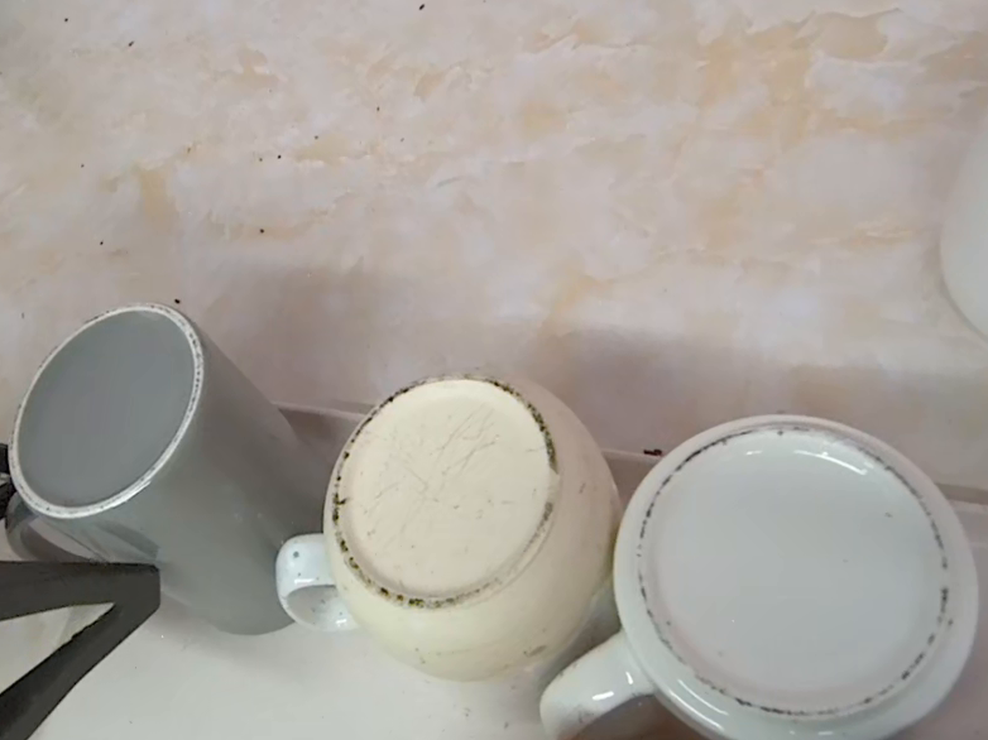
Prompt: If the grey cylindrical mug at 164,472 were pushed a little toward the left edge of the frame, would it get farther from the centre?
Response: yes

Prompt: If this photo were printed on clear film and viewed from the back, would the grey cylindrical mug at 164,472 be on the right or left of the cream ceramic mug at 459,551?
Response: right

